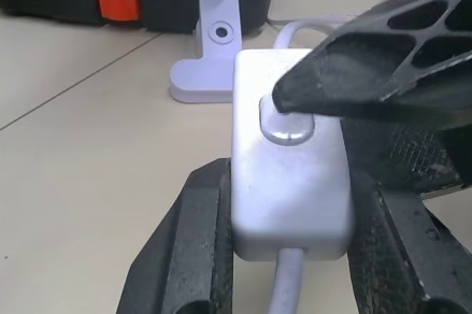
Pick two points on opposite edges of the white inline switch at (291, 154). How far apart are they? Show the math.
Real size ≈ 2.3 cm
Edges: (232, 154), (345, 154)
Size in pixels = 345 - 232 = 113 px
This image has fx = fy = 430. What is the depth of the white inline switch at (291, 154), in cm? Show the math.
Depth = focal length · real size / size in pixels = 430 · 2.3 / 113 = 8.8 cm
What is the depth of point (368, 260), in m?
0.074
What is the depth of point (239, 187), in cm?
8.3
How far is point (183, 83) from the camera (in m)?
0.271
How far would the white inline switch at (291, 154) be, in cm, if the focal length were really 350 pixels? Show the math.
Depth = focal length · real size / size in pixels = 350 · 2.3 / 113 = 7.1 cm
